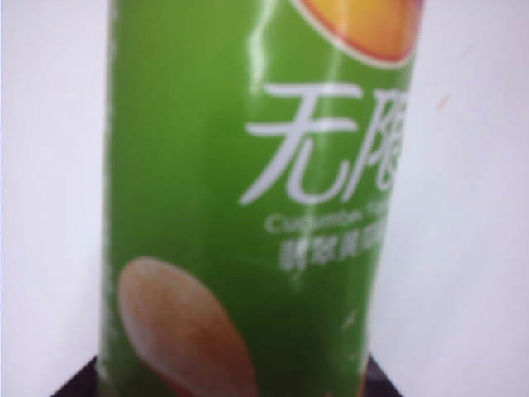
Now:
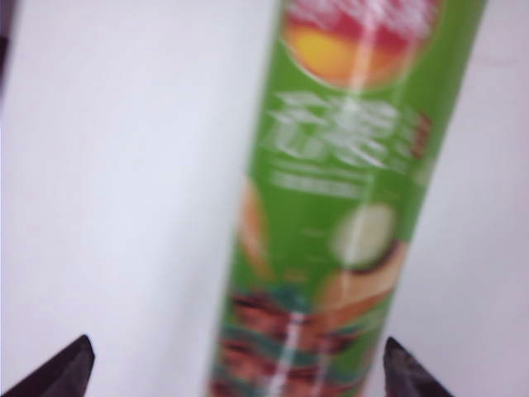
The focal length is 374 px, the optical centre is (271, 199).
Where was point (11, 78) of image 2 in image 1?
out of view
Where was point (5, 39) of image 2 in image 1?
out of view
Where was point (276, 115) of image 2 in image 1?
moved
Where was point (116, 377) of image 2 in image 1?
out of view
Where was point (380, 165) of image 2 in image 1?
moved
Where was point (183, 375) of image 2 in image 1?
out of view
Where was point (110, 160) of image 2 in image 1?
out of view
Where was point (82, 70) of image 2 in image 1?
out of view
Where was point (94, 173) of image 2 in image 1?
out of view
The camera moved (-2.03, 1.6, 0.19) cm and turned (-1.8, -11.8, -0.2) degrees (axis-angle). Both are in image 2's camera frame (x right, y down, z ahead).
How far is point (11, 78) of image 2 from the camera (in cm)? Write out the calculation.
Same point in image 1: out of view, so can't triangulate
Depth ~ 21.4 cm
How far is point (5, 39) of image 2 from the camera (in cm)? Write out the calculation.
Same point in image 1: out of view, so can't triangulate
Depth ~ 21.2 cm
